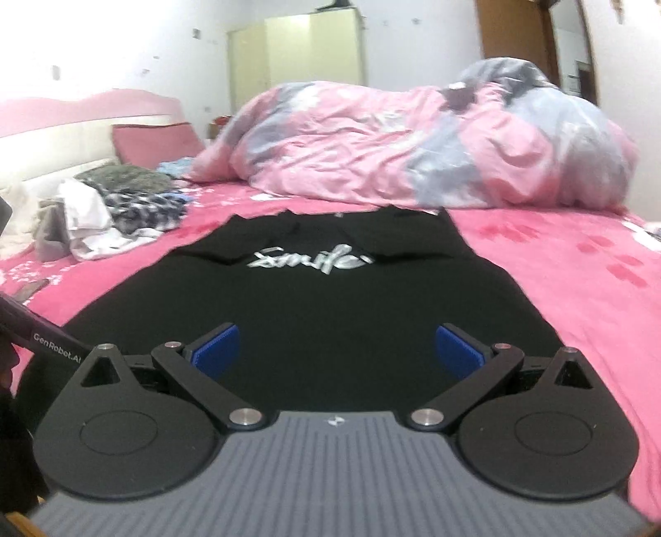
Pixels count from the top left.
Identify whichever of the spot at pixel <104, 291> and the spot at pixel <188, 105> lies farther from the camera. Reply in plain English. The spot at pixel <188, 105>, I'd say.
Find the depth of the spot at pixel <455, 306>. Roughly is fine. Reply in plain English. Around 25 cm.
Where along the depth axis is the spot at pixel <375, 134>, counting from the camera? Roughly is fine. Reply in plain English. I'd say 86 cm.
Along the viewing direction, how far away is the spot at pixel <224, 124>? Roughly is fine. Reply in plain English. The spot at pixel <224, 124> sits about 193 cm away.
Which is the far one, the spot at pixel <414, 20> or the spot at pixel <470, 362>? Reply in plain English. The spot at pixel <414, 20>, it's more distant.
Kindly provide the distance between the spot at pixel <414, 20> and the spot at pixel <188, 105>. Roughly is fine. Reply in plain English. They're about 197 cm apart.
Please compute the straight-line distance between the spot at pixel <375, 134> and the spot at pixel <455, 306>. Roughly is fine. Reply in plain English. Around 73 cm, point to point.
